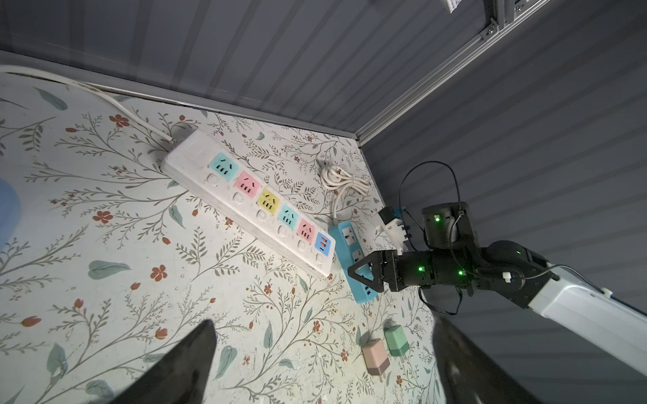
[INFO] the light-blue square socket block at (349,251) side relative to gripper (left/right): Right
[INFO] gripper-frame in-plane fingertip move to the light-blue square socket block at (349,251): Right 2 in, down 8 in
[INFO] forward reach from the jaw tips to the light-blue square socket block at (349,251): 13 in
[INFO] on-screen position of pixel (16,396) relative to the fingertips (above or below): Below
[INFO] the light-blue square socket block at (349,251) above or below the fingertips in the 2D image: Above
